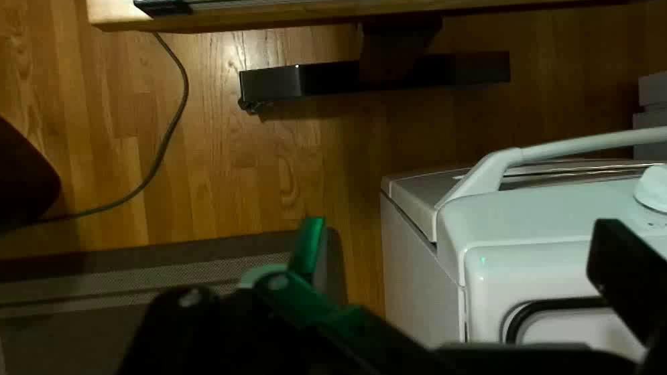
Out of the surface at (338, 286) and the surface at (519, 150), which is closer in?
The surface at (519, 150)
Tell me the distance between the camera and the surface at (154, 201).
1.30 m
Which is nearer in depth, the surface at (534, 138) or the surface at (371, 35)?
The surface at (371, 35)
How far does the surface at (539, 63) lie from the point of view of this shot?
1.24 m
